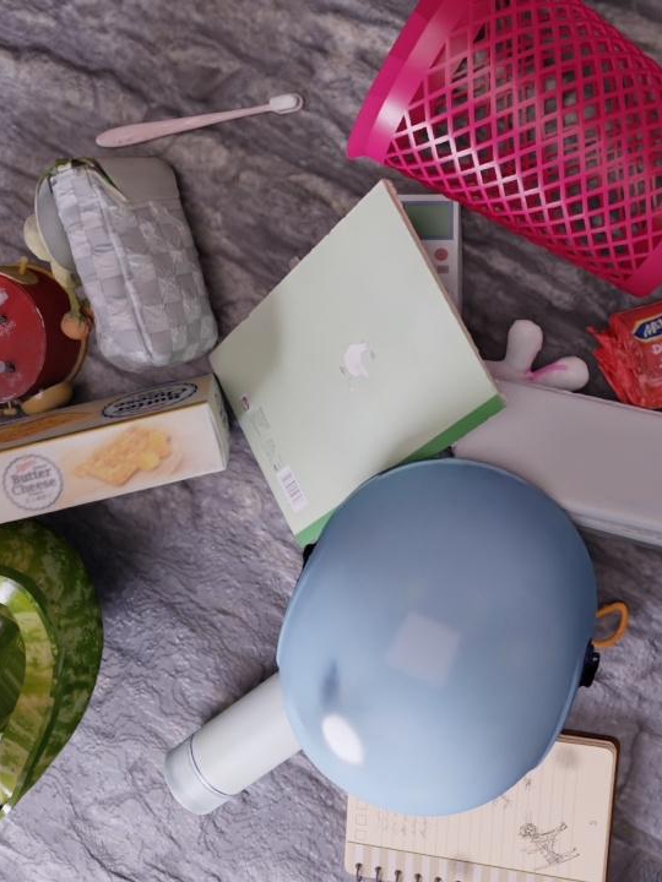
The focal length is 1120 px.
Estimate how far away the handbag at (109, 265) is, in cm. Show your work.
Edge pixels: (84, 158), (146, 370)
Physical size across the line of sight ≈ 17.6 cm
Size in pixels = sqrt((146 - 84)^2 + (370 - 158)^2) = 221 px
Depth = focal length * physical size / size in pixels = 1120 * 17.6 / 221 = 89.2 cm
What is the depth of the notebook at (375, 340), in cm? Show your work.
Edge pixels: (335, 224), (451, 445)
Physical size across the line of sight ≈ 18.7 cm
Size in pixels = sqrt((451 - 335)^2 + (445 - 224)^2) = 250 px
Depth = focal length * physical size / size in pixels = 1120 * 18.7 / 250 = 83.8 cm
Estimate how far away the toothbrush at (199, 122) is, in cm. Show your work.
Edge pixels: (95, 142), (303, 101)
Physical size across the line of sight ≈ 17.0 cm
Size in pixels = sqrt((303 - 95)^2 + (142 - 101)^2) = 212 px
Depth = focal length * physical size / size in pixels = 1120 * 17.0 / 212 = 89.8 cm
